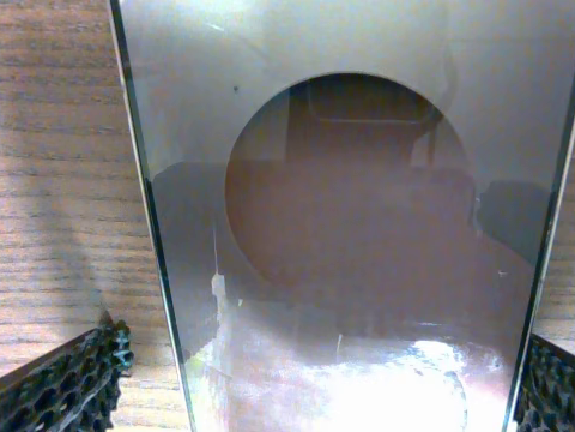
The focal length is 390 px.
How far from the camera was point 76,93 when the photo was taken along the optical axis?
0.08 metres

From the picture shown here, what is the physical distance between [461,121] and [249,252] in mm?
47

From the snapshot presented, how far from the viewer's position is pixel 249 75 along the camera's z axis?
2.63 inches

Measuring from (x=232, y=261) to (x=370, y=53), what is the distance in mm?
46

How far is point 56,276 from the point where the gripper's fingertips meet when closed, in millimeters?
64

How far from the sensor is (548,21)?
6.0cm

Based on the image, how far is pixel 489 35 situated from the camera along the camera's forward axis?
61mm

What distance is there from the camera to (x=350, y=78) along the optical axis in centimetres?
6.6

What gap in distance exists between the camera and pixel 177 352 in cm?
9.0

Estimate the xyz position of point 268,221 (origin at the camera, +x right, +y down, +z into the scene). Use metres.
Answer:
(-0.003, 0.001, 0.076)

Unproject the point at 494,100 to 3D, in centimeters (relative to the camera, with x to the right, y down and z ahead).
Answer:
(3.6, -2.0, 6.4)

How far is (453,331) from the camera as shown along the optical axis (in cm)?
8.1

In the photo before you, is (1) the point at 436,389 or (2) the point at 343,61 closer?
(2) the point at 343,61

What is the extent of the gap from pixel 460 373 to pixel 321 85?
7.0 cm

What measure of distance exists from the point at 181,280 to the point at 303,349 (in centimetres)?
3.1

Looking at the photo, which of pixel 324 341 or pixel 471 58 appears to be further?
pixel 324 341

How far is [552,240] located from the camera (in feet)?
0.26

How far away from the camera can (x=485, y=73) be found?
0.06m

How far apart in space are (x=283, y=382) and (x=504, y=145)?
7.0 centimetres

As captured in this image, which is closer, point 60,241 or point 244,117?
point 244,117

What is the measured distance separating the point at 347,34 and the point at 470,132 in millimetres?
27

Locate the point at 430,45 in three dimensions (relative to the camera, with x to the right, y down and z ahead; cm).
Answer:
(2.4, -2.8, 6.2)

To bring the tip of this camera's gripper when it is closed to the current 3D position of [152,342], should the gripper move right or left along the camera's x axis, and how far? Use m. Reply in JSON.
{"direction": "left", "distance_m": 0.041}

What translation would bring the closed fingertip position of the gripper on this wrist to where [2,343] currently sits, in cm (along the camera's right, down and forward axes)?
(-7.9, -0.2, 0.9)
